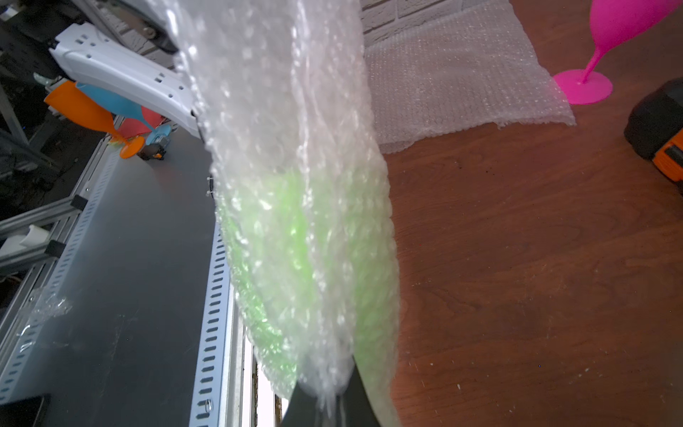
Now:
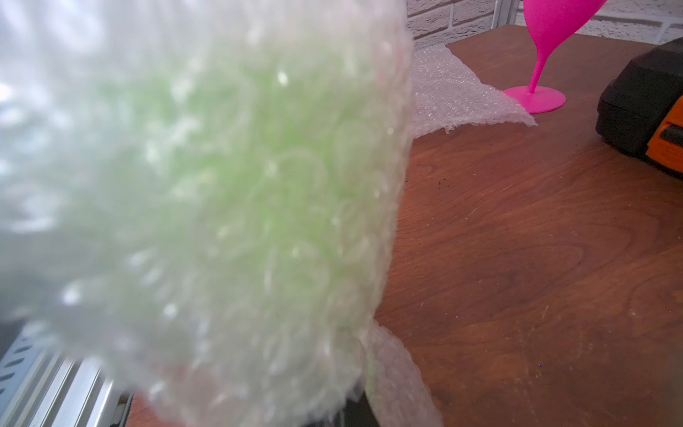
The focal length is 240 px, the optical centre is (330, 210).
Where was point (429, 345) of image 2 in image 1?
[471, 281]
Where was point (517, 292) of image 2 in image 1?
[529, 255]
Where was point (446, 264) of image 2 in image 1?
[485, 234]
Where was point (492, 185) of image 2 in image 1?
[528, 176]
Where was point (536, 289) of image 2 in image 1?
[541, 254]
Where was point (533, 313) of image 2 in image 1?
[536, 267]
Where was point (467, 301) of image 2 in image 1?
[496, 258]
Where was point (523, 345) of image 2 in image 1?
[526, 284]
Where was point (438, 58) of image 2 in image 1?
[499, 20]
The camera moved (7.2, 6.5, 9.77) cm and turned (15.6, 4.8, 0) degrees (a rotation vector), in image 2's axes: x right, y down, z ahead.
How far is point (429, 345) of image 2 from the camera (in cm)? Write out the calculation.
Match in image 1: (471, 281)
Lens distortion: small, but non-square pixels can throw off triangulation
Estimated depth ≈ 14.5 cm
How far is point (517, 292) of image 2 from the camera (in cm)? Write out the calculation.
Match in image 1: (529, 255)
Lens distortion: small
With the camera's turn undone = (529, 255) rotated by (-15.6, -4.8, 0) degrees = (513, 323)
Parallax in y = 323 − 292 = 31 px
Pixels from centre = 323 − 210 = 113 px
Depth = (focal length × move down − pixels from centre × move ahead) ÷ parallax = (240 × 6.5 − 113 × 9.77) ÷ 31 = (1560 − 1104.01) ÷ 31 = 455.99 ÷ 31 = 14.7 cm
